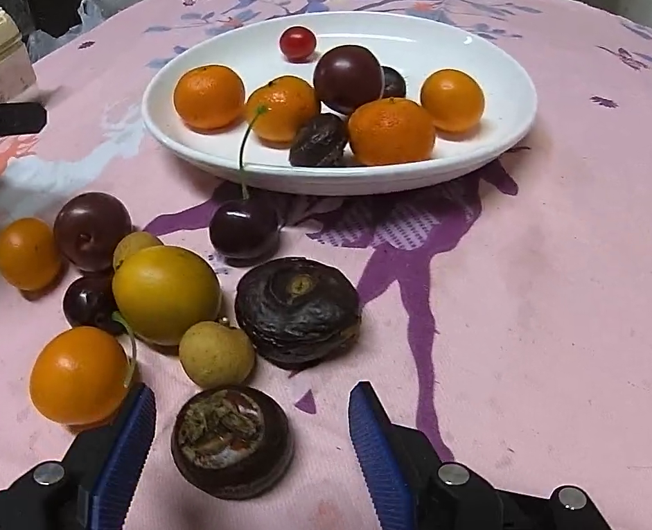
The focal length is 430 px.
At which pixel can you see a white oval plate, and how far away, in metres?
(492, 116), 0.248 metres

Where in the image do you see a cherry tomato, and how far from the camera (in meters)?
[297, 43], 0.311 meters

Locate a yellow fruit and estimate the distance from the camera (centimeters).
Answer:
[166, 294], 13.9 centimeters

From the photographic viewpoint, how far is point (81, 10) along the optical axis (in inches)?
40.57

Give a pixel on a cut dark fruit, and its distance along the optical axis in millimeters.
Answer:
[231,443], 112 millimeters

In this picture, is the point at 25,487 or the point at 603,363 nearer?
the point at 25,487

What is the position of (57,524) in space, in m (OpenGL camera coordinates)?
(-0.046, -0.047, -0.055)

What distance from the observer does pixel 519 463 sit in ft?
0.395

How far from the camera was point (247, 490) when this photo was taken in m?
0.111

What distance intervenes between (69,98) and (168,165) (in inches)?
8.45

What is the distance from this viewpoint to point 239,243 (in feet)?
0.584

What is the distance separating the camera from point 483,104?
227 millimetres

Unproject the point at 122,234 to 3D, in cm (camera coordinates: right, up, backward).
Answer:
(-9.3, 1.5, -17.9)

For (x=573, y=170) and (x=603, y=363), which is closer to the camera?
(x=603, y=363)

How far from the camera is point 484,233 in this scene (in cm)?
19.3

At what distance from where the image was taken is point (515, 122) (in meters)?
0.216

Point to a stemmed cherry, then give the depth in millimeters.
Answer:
[243, 231], 177 millimeters

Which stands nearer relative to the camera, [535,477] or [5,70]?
[535,477]

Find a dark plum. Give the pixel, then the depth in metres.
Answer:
(346, 67), 0.209 metres

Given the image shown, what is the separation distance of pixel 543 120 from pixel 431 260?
16.9 centimetres

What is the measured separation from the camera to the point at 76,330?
0.128 m

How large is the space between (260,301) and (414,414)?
0.219 feet

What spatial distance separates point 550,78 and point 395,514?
1.219ft
